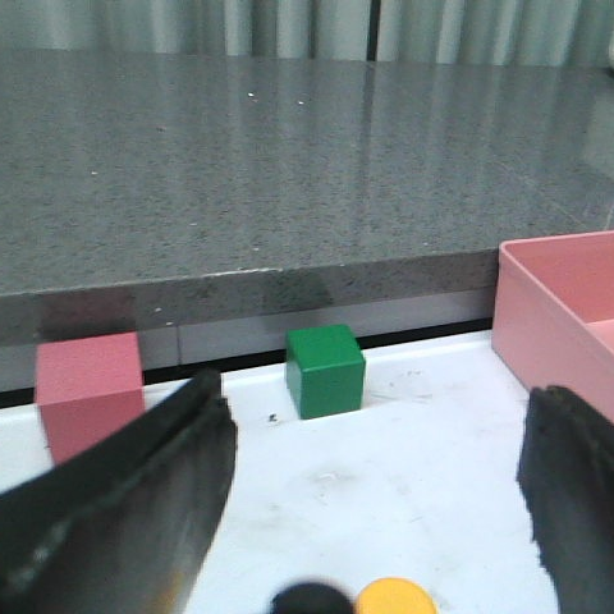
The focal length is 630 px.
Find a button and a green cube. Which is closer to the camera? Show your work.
Button: at (389, 595), depth ≈ 28.1 cm
Green cube: at (324, 357), depth ≈ 45.6 cm
Depths: 28.1 < 45.6
Closer to the camera: button
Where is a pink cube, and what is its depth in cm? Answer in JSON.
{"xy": [88, 377], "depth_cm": 39.5}
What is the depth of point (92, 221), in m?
0.49
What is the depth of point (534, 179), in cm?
68.3
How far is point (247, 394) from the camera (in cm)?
48.5
